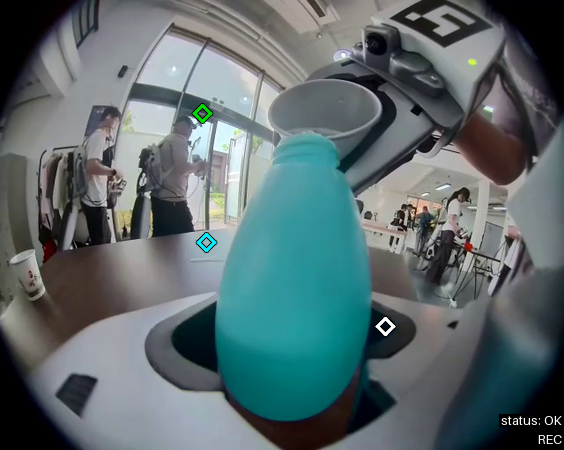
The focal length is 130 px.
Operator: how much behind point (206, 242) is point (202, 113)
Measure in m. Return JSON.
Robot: {"estimate_m": 1.29}
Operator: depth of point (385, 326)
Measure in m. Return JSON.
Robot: {"estimate_m": 0.08}
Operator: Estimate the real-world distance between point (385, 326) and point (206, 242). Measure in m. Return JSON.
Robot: {"estimate_m": 0.52}
